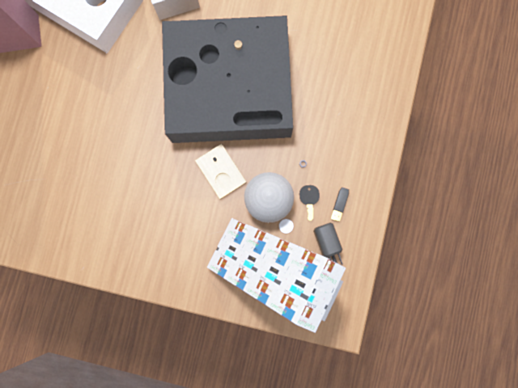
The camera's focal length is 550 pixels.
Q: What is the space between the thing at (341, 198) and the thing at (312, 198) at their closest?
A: Approximately 0.9 in.
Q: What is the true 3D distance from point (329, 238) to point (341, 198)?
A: Approximately 2.6 in.
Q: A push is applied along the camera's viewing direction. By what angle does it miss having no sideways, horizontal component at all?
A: Approximately 7 degrees.
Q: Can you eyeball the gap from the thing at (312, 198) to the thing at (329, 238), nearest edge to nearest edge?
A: Approximately 0.5 in.
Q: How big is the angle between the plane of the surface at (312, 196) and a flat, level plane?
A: Approximately 0 degrees.
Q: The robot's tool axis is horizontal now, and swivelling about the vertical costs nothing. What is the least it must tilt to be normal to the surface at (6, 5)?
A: Approximately 0 degrees.
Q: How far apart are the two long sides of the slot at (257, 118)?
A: Approximately 0.8 in.
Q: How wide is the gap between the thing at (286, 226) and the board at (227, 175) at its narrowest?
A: Approximately 2.8 in.
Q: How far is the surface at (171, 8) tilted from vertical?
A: Approximately 0 degrees.
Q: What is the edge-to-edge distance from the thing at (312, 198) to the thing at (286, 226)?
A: Approximately 0.9 in.
